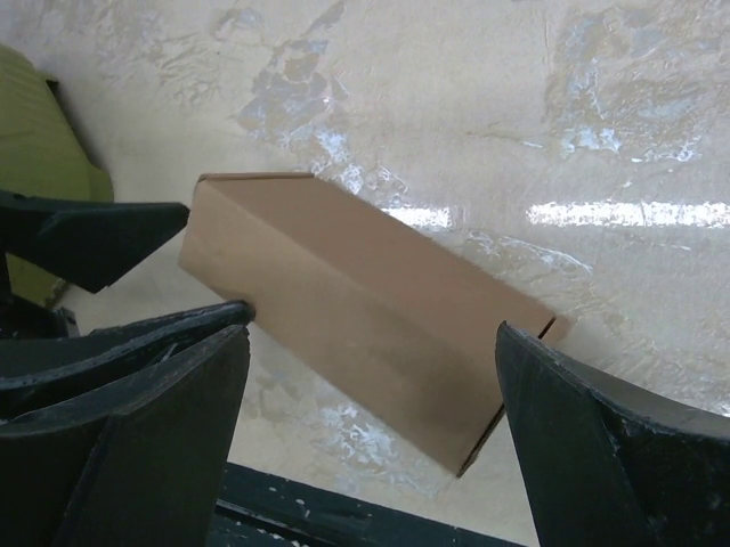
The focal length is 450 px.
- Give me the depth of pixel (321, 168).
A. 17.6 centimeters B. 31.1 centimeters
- B
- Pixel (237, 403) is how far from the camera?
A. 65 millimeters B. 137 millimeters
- B
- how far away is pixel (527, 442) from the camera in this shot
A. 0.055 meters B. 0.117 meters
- B
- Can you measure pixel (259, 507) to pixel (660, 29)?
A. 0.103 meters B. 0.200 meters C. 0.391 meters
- C
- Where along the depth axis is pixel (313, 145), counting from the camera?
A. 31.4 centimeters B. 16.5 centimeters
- A
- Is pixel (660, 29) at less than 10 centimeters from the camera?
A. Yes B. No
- B
